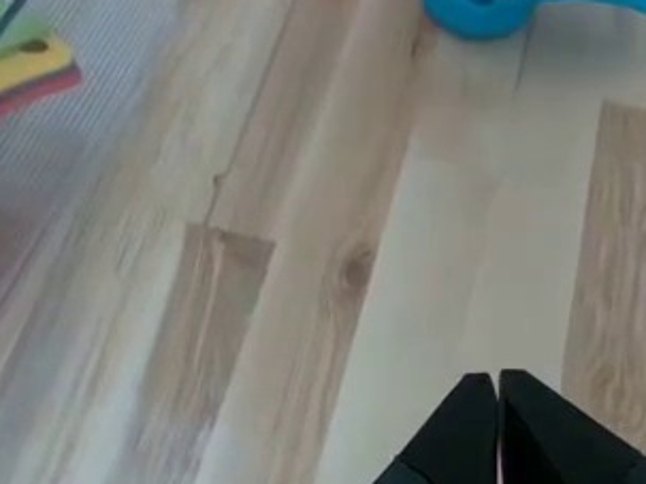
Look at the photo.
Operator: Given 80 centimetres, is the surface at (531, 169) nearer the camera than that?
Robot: yes
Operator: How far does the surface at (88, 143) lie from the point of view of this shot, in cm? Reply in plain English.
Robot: The depth of the surface at (88, 143) is 33.8 centimetres.
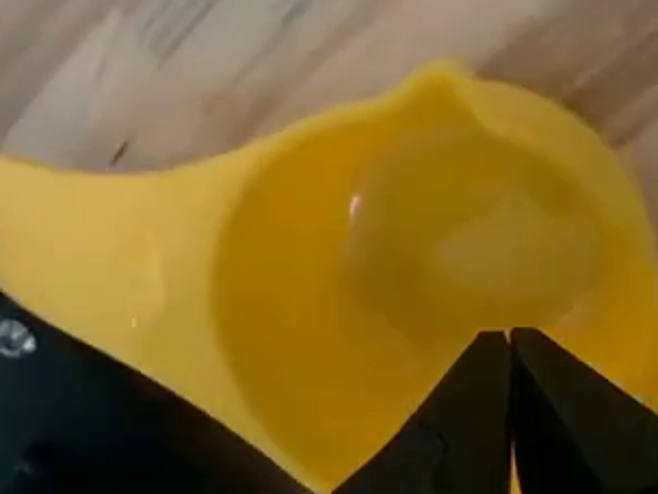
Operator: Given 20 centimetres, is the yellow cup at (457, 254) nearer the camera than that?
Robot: yes
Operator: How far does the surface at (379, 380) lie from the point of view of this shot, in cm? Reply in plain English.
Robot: The depth of the surface at (379, 380) is 14.6 centimetres.
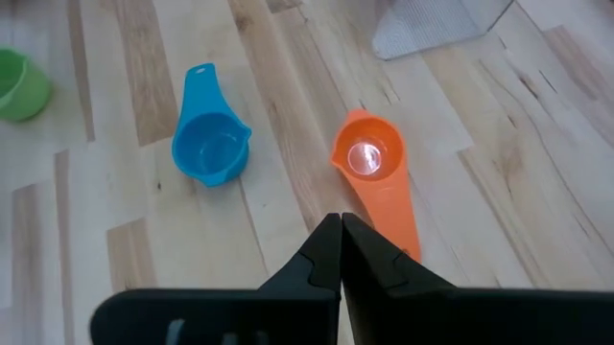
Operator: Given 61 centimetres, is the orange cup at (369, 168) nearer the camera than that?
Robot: yes
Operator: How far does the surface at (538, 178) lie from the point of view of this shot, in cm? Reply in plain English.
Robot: The depth of the surface at (538, 178) is 27.8 centimetres.
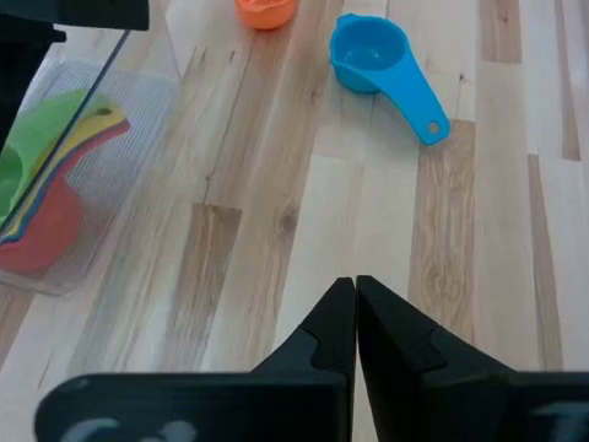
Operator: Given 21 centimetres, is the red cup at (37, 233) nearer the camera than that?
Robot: no
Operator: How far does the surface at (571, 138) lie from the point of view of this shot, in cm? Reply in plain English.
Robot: The depth of the surface at (571, 138) is 32.5 centimetres.
